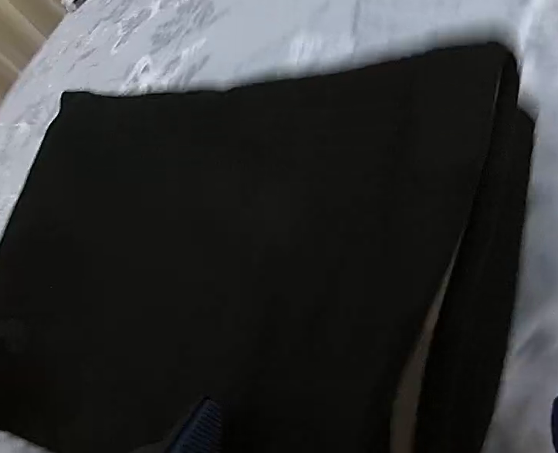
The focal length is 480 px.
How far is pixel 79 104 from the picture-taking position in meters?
0.296

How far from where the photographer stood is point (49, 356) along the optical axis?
0.653ft

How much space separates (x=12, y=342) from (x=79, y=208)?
77mm

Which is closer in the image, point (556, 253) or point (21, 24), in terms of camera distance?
point (556, 253)

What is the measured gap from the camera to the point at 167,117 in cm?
24.2

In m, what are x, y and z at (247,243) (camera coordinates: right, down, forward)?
(-0.012, 0.006, 0.174)

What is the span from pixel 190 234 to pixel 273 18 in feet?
0.736

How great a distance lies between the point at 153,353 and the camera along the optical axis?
0.175 m

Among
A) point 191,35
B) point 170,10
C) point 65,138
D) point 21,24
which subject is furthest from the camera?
point 21,24

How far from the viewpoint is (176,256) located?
0.190m

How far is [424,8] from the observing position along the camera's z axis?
0.252 metres

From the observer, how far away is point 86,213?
23.4cm

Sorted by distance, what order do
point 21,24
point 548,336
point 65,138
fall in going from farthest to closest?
point 21,24 > point 65,138 > point 548,336

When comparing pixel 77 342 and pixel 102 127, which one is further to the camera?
pixel 102 127

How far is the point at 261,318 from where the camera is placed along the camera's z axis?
154mm

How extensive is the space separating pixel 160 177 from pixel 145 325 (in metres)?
0.072

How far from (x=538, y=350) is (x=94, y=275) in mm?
186

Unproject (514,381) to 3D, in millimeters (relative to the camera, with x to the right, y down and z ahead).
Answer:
(71, 48, 128)

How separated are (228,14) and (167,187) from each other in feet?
0.828

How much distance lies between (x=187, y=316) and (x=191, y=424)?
0.074m

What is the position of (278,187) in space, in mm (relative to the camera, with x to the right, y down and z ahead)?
(0, -14, 178)

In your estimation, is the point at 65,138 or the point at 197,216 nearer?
the point at 197,216

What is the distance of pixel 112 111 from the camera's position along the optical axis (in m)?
0.272
